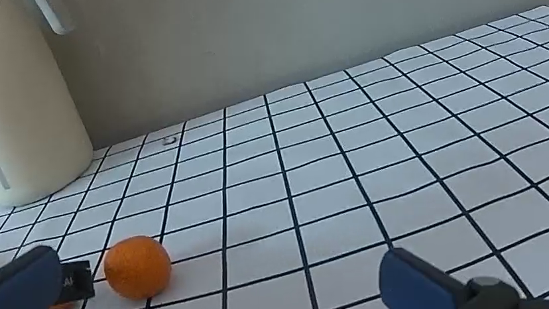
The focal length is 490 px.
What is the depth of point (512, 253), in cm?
20.6
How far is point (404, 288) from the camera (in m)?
0.11
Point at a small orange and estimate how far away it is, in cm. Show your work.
Location: (135, 263)
Edges: (108, 283), (167, 253)
Apparent size = √((167 − 108)² + (283 − 253)²) = 66 px
Actual size ≈ 3.9 cm
Distance = focal length × actual size ÷ apparent size = 490 × 3.9 ÷ 66 = 29.0 cm
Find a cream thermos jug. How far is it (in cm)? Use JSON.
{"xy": [14, 113], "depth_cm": 45.9}
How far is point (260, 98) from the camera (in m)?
0.55
